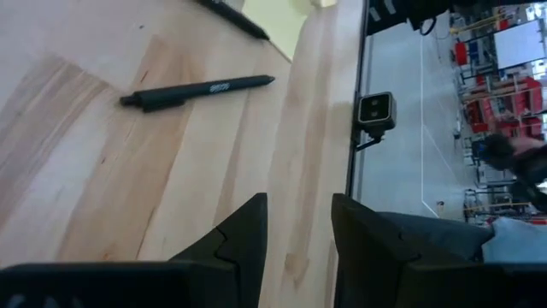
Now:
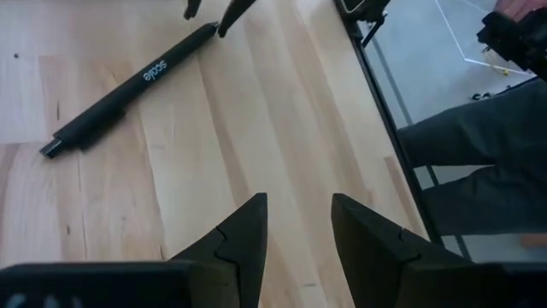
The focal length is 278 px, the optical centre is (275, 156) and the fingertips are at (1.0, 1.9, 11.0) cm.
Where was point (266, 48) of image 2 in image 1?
[294, 114]
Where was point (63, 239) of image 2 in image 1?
[97, 165]
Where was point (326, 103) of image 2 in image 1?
[312, 175]
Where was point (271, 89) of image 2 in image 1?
[282, 143]
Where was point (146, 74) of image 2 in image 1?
[212, 87]
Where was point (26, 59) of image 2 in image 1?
[146, 32]
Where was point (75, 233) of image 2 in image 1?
[107, 164]
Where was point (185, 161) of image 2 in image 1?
[202, 158]
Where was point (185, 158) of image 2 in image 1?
[203, 156]
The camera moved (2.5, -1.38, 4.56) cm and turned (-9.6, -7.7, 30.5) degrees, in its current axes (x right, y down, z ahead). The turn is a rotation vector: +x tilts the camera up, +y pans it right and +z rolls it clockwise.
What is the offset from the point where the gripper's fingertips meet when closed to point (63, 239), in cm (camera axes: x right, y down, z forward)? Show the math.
Match in image 1: (97, 165)
Lens distortion: small
With the camera's turn undone = (97, 165) rotated by (9.6, 7.7, -30.5) degrees = (161, 194)
Shift in x = 161 - 63 = 98 px
Pixels from centre = 161 - 275 = -114 px
Depth = (focal length × move right - pixels from centre × move ahead) / shift = (278 × 2.5 - (-114) × 4.56) / 98 = (695 - (-519.84)) / 98 = 1214.84 / 98 = 12.4 cm
Right of the camera ≈ -9.6 cm
Down from the camera ≈ 3.8 cm
Offset = (right, down, depth) - fingertips = (-9.6, 3.8, 12.4) - (1.0, 1.9, 11.0) = (-10.6, 1.9, 1.4) cm
Between the fingers? no
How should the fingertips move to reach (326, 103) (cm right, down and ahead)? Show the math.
Match in image 1: (312, 175)
Lens distortion: small
With the camera's turn undone = (312, 175) rotated by (9.6, 7.7, -30.5) degrees = (342, 98)
Shift in x = 342 - 326 = 16 px
Pixels from centre = 342 - 275 = 67 px
Depth = (focal length × move right - pixels from centre × move ahead) / shift = (278 × 2.5 - 67 × 4.56) / 16 = (695 - 305.52) / 16 = 389.48 / 16 = 24.3 cm
Right of the camera = (x - centre x) × depth / focal length = (326 - 275) × 24.3 / 278 = 4.5 cm
Down from the camera = (y - centre y) × depth / focal length = (103 - 156) × 24.3 / 278 = -4.6 cm
Offset = (right, down, depth) - fingertips = (4.5, -4.6, 24.3) - (1.0, 1.9, 11.0) = (3.5, -6.5, 13.3) cm
Between the fingers? no
